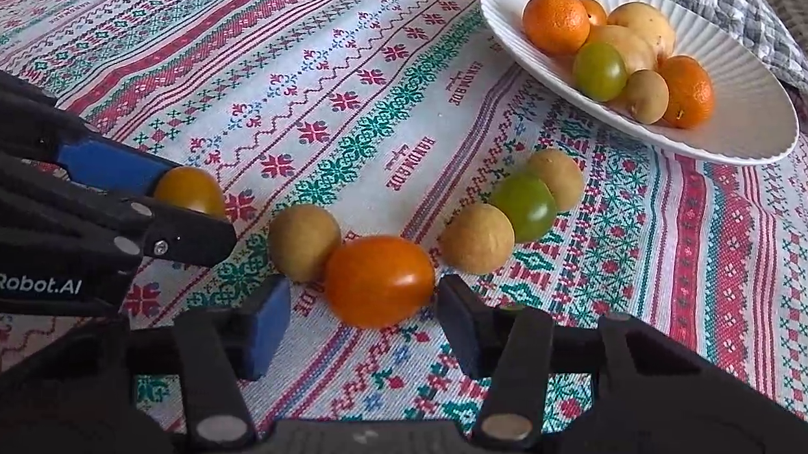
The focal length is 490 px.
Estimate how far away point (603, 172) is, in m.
0.212
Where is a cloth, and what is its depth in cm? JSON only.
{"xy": [339, 73], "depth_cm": 26.5}
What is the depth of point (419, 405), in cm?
13.7
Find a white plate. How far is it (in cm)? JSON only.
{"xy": [754, 129], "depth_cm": 20.7}
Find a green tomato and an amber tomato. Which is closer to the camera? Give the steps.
Green tomato: at (520, 196), depth ≈ 17.8 cm
Amber tomato: at (379, 281), depth ≈ 14.5 cm
Compare the depths: 14.5 < 17.8
Answer: amber tomato
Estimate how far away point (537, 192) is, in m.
0.178
